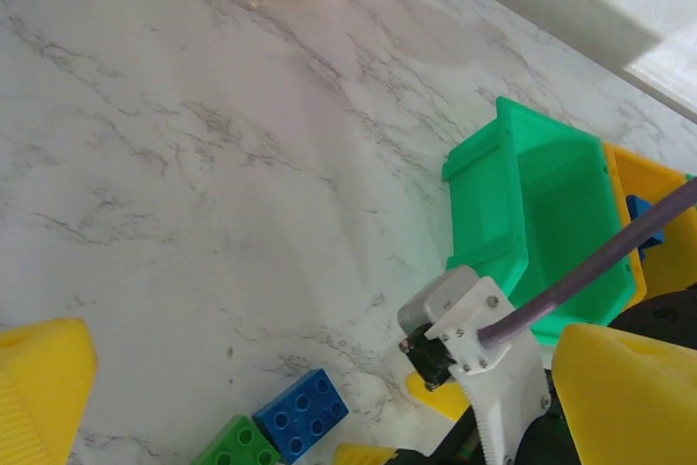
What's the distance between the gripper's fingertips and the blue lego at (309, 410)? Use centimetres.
Around 19.7 cm to the blue lego at (309, 410).
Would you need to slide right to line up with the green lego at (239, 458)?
nope
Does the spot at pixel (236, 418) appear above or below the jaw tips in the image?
The spot at pixel (236, 418) appears below the jaw tips in the image.
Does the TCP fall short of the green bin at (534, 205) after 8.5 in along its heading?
yep
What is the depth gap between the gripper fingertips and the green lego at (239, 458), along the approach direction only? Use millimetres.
76 mm.
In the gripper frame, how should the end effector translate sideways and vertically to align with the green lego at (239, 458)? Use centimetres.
You'd move 4.5 cm left and 16.7 cm down.
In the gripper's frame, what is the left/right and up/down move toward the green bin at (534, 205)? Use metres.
You'd move 0.204 m right and 0.151 m down.
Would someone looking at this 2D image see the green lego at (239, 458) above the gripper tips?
Nope.
